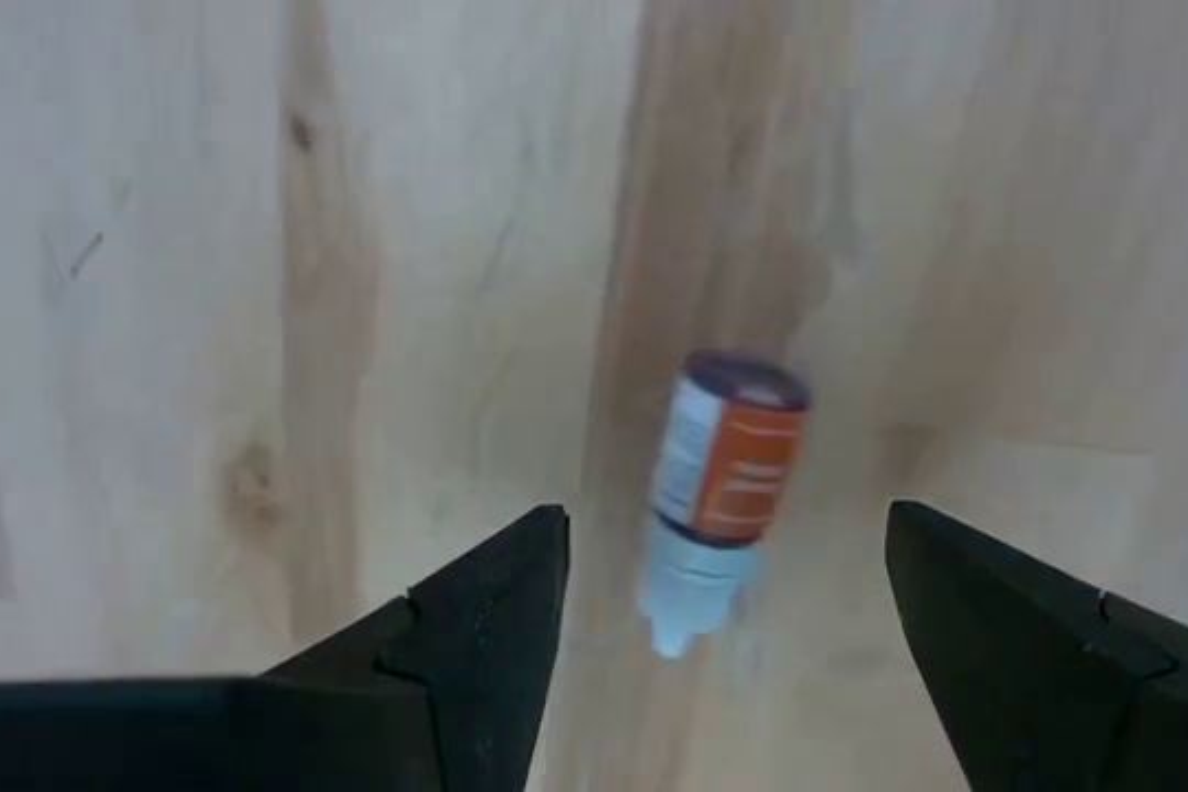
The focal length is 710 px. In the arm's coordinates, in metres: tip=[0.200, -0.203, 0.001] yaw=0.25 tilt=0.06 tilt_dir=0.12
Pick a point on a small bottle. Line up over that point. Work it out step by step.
Small bottle: at (716, 493)
Where the gripper would land: (723, 527)
Error right in the picture: about -0.003 m
Error up in the picture: about 0.010 m
Picture right, in the arm's axes = (cos(yaw), sin(yaw)) = (cos(0.25), sin(0.25)) = (0.969, 0.247)
Picture up, in the arm's axes = (-sin(yaw), cos(yaw)) = (-0.247, 0.969)
Move = error right * picture right + error up * picture up = -0.003 * (0.969, 0.247) + 0.010 * (-0.247, 0.969) = (-0.005, 0.009) m
Target = tip + move = (0.200, -0.203) + (-0.005, 0.009) = (0.195, -0.194) m
Length of the move = sqrt((-0.005)^2 + 0.009^2) = 0.010 m
Already lined up (within 0.02 m)? 0.010 < 0.02, so yes
